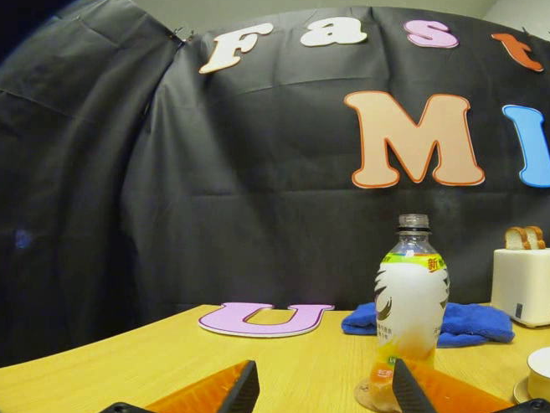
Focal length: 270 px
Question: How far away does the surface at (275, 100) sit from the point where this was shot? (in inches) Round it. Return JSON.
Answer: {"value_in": 33}

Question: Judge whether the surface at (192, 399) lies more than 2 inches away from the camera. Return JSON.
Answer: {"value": true}

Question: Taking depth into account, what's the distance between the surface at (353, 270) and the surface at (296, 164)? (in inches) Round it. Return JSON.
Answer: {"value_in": 15}

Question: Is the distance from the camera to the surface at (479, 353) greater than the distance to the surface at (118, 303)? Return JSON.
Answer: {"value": false}

